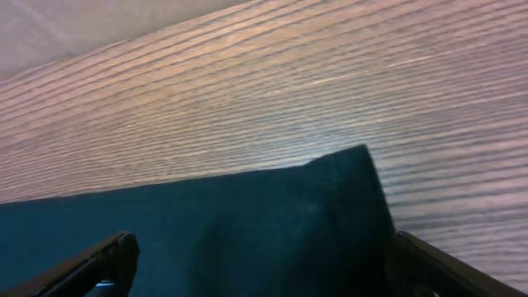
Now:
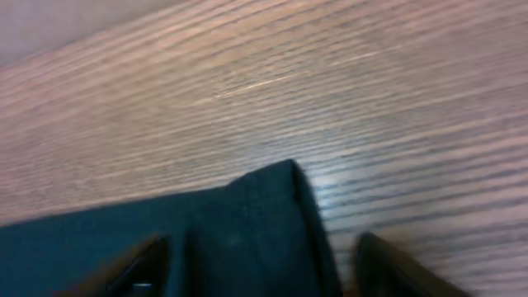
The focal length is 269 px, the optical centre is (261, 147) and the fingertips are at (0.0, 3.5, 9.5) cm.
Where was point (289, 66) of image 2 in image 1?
[351, 65]
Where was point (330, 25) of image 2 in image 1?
[387, 30]
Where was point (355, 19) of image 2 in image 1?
[411, 25]
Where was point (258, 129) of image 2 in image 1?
[324, 119]
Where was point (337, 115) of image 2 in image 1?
[394, 109]
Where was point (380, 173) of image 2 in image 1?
[432, 159]
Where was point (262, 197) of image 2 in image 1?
[342, 174]
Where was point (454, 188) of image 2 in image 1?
[496, 173]
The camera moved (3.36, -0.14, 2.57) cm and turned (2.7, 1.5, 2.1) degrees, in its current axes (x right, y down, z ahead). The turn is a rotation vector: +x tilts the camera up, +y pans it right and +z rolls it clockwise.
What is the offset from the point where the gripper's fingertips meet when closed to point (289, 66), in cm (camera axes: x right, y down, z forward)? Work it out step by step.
In image 1: (351, 65)
Lens distortion: small
Corrected for the turn = (351, 65) rotated by (-2.7, -1.5, -2.1) degrees = (339, 76)
Disparity in x = 339 - 289 = 50 px
Pixels from centre = 339 - 261 = 78 px
Depth = (focal length × move right - pixels from centre × move ahead) / disparity = (269 × 3.36 - 78 × 2.57) / 50 = (903.84 - 200.46) / 50 = 703.38 / 50 = 14.1 cm
Right of the camera = (x - centre x) × depth / focal length = (289 - 261) × 14.1 / 269 = 1.5 cm
Down from the camera = (y - centre y) × depth / focal length = (66 - 147) × 14.1 / 269 = -4.2 cm
From the fingertips = (right, down, depth) - fingertips = (1.5, -4.2, 14.1) - (0.0, 3.5, 9.5) = (1.5, -7.7, 4.6) cm
If I closed now, would that point be between the fingertips? no
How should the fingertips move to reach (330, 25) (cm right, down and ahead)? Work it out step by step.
In image 1: (387, 30)
Lens distortion: small
Corrected for the turn = (387, 30) rotated by (-2.7, -1.5, -2.1) degrees = (372, 42)
Disparity in x = 372 - 330 = 42 px
Pixels from centre = 372 - 261 = 111 px
Depth = (focal length × move right - pixels from centre × move ahead) / disparity = (269 × 3.36 - 111 × 2.57) / 42 = (903.84 - 285.27) / 42 = 618.57 / 42 = 14.7 cm
Right of the camera = (x - centre x) × depth / focal length = (330 - 261) × 14.7 / 269 = 3.8 cm
Down from the camera = (y - centre y) × depth / focal length = (25 - 147) × 14.7 / 269 = -6.7 cm
From the fingertips = (right, down, depth) - fingertips = (3.8, -6.7, 14.7) - (0.0, 3.5, 9.5) = (3.8, -10.2, 5.2) cm
If I closed now, would that point be between the fingertips? no
